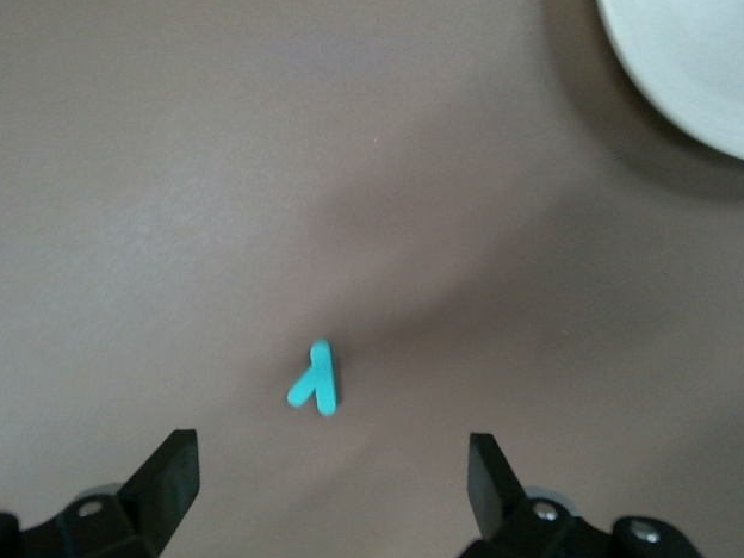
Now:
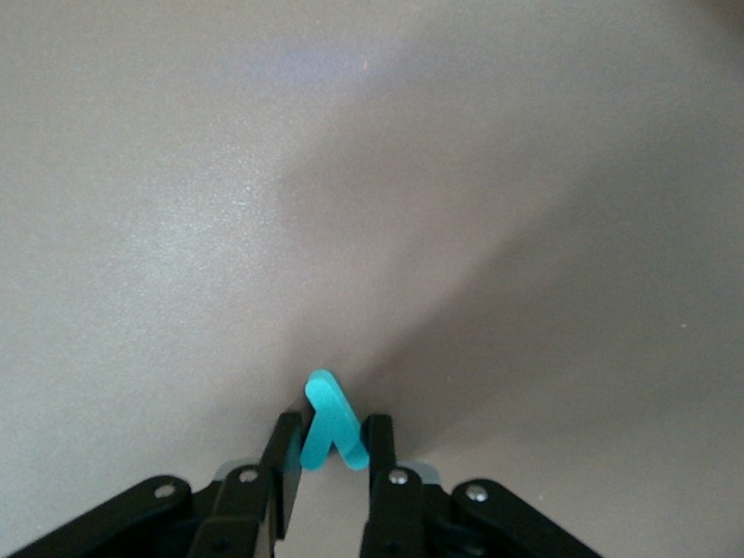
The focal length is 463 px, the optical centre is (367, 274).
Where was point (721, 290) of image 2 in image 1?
[590, 310]
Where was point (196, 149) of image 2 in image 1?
[253, 179]
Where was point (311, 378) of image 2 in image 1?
[314, 344]
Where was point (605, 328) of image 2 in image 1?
[514, 328]
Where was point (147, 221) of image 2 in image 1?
[212, 224]
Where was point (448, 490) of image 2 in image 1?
on the gripper
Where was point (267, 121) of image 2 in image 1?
[305, 166]
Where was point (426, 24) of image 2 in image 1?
[417, 118]
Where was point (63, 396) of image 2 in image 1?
[131, 342]
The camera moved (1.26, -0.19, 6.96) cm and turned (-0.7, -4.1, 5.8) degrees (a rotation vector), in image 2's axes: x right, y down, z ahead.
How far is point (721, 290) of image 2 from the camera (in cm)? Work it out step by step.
Match in image 1: (590, 310)
Lens distortion: small
Without the rotation = (590, 310) rotated by (0.7, 4.1, -5.8) degrees = (635, 280)
Shift in x = 635 - 721 = -86 px
Pixels from centre = 635 - 367 = 268 px
Depth = (focal length * move right - pixels from centre * move ahead) / shift = (463 * 1.26 - 268 * 6.96) / (-86) = (583.38 - 1865.28) / (-86) = -1281.9 / (-86) = 14.9 cm
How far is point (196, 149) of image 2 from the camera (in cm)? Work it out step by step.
Match in image 1: (253, 179)
Lens distortion: small
Without the rotation = (253, 179) rotated by (0.7, 4.1, -5.8) degrees = (278, 185)
Shift in x = 278 - 196 = 82 px
Pixels from centre = 278 - 367 = -89 px
Depth = (focal length * move right - pixels from centre * move ahead) / shift = (463 * 1.26 - (-89) * 6.96) / 82 = (583.38 - (-619.44)) / 82 = 1202.82 / 82 = 14.7 cm
